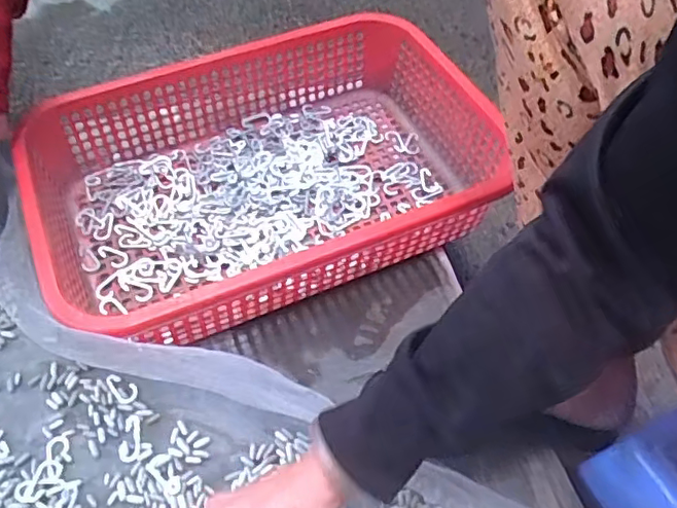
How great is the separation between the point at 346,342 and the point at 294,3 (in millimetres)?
870

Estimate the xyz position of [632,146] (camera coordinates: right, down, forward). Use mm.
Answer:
(141, -52, 303)

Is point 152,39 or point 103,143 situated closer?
point 103,143

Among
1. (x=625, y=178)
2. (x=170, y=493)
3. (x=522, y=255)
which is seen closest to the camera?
(x=625, y=178)

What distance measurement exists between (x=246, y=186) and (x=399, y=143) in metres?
0.197

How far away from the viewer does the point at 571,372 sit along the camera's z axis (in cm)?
33.8

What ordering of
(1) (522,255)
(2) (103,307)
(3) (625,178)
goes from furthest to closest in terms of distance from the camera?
(2) (103,307) → (1) (522,255) → (3) (625,178)

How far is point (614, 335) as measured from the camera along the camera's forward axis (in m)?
0.329

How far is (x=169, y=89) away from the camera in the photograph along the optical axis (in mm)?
678

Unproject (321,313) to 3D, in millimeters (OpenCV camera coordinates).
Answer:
(-17, 58, 610)

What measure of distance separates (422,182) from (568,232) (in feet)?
1.279

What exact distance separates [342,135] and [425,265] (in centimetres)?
20.1

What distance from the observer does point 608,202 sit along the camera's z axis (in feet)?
1.022

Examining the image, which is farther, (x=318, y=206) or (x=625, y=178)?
(x=318, y=206)

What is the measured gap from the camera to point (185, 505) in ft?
1.606

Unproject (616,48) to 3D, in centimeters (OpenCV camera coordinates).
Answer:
(15.1, -11.2, 34.3)

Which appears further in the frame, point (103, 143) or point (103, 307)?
point (103, 143)

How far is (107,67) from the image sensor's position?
1.033 meters

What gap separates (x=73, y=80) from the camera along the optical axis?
100.1cm

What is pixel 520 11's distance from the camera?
373 millimetres

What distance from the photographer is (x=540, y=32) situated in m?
0.368

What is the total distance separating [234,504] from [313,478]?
0.057 metres

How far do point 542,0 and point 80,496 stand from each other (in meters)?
0.489
